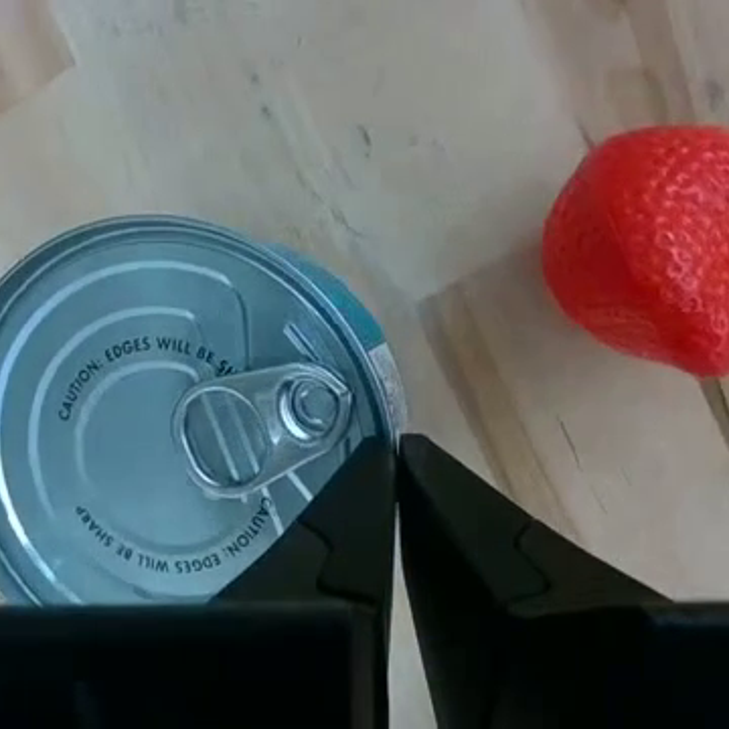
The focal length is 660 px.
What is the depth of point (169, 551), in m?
0.118
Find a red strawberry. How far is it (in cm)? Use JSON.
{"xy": [673, 244], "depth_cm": 9.1}
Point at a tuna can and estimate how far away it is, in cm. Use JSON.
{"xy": [171, 418], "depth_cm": 11.5}
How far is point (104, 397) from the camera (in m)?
0.116
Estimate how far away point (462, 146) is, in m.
0.130
